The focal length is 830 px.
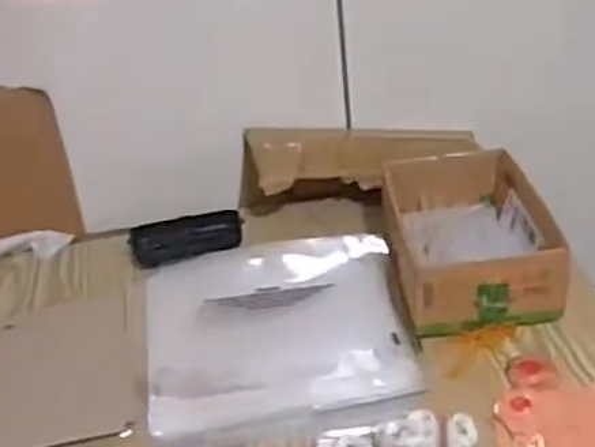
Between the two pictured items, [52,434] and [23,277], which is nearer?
[52,434]

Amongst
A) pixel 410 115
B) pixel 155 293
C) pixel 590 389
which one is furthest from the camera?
pixel 410 115

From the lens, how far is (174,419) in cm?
63.2

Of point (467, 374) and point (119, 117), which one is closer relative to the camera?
point (467, 374)

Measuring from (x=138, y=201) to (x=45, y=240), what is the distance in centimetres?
10.1

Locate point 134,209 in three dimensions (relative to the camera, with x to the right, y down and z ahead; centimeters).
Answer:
(-17.1, -1.5, 87.2)

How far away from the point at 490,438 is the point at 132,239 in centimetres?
39.4

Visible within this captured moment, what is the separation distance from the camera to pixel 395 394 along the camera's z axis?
2.068ft

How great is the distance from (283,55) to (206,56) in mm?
78

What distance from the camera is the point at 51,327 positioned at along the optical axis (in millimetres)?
740

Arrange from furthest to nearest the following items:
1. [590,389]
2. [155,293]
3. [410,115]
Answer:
[410,115]
[155,293]
[590,389]

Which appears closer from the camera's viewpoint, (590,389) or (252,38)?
(590,389)

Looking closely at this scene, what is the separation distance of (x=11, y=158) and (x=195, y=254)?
241mm

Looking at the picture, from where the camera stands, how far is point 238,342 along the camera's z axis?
0.689 m

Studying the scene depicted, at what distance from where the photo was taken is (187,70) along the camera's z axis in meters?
0.829

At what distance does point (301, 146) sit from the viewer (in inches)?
33.06

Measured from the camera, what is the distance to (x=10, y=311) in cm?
77.7

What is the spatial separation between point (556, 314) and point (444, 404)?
0.429 feet

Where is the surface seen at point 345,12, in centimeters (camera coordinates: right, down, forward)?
(4.8, -21.1, 83.6)

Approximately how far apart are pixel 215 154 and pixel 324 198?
0.124 meters

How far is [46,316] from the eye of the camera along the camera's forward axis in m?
0.761

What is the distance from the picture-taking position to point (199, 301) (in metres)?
0.739

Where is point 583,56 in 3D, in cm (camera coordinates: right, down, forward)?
(31.7, -18.5, 92.3)
